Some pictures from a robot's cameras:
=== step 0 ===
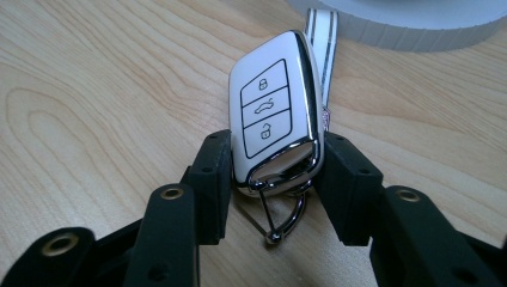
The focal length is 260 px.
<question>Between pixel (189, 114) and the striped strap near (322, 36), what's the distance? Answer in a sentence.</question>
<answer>My estimate is 7.6 centimetres.</answer>
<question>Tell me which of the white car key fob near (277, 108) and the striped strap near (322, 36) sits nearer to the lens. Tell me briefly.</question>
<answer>The white car key fob, I think.</answer>
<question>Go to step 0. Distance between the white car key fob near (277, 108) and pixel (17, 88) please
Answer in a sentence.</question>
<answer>That's roughly 13.9 centimetres.</answer>
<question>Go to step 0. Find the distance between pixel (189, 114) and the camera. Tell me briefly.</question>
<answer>Around 12.8 centimetres.</answer>
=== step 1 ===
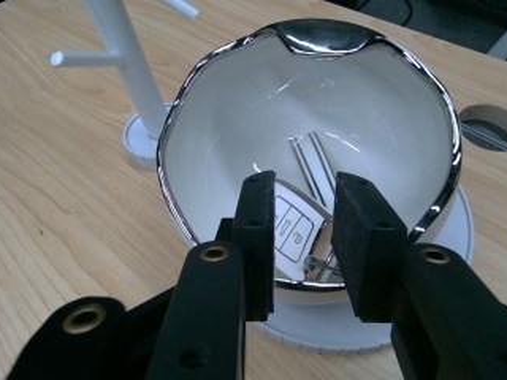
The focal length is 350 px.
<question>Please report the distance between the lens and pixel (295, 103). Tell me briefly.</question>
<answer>Around 20.3 centimetres.</answer>
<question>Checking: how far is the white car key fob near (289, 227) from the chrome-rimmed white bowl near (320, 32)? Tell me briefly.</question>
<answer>Around 8.7 centimetres, point to point.</answer>
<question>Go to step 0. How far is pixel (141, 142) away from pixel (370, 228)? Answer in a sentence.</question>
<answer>It comes to 9.9 centimetres.</answer>
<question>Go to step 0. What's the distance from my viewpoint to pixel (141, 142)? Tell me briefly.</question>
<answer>Around 12.0 centimetres.</answer>
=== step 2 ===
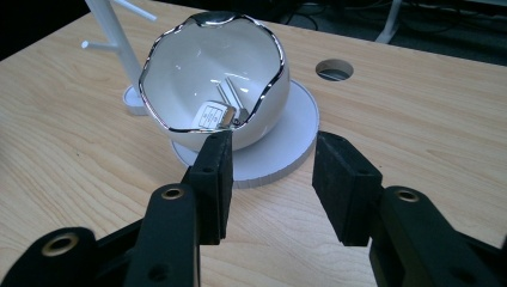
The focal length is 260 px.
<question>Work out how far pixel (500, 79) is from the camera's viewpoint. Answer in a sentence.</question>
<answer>I'd say 30.8 centimetres.</answer>
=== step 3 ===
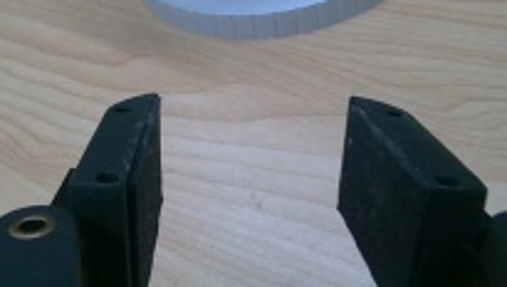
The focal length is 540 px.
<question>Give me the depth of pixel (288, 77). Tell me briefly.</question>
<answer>24.3 centimetres from the camera.</answer>
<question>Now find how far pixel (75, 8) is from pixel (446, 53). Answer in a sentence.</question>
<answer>That's roughly 20.2 centimetres.</answer>
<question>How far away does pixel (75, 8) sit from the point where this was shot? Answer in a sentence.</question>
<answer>That's 30.4 centimetres.</answer>
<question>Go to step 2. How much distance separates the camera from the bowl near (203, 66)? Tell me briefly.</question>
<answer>Estimated at 28.4 centimetres.</answer>
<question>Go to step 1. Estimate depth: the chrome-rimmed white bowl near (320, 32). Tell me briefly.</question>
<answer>Close to 14.3 centimetres.</answer>
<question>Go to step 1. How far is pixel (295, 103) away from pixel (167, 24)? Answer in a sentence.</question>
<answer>They're about 24.5 centimetres apart.</answer>
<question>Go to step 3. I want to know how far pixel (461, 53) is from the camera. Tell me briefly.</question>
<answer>Depth: 23.9 centimetres.</answer>
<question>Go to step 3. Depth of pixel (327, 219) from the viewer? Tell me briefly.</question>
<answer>19.8 centimetres from the camera.</answer>
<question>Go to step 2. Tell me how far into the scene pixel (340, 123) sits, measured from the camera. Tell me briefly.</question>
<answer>Roughly 29.1 centimetres from the viewpoint.</answer>
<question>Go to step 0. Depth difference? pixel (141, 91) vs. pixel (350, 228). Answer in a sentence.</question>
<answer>That's about 6.2 centimetres.</answer>
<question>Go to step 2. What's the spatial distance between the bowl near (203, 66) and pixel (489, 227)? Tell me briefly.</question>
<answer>Around 29.8 centimetres, point to point.</answer>
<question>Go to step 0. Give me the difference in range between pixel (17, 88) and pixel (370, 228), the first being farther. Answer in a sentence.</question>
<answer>That's about 6.3 centimetres.</answer>
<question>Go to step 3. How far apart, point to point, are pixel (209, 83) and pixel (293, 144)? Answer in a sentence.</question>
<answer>My estimate is 5.5 centimetres.</answer>
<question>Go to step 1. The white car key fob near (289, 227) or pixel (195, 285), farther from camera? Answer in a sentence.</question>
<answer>The white car key fob near (289, 227) is further.</answer>
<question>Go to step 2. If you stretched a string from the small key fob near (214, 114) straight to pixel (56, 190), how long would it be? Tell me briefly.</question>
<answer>Somewhere around 19.4 centimetres.</answer>
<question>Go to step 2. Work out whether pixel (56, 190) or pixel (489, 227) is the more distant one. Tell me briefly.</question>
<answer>pixel (56, 190)</answer>
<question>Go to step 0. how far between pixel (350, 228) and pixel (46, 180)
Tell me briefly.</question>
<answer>Somewhere around 12.1 centimetres.</answer>
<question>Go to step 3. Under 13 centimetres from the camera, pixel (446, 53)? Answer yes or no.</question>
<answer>no</answer>
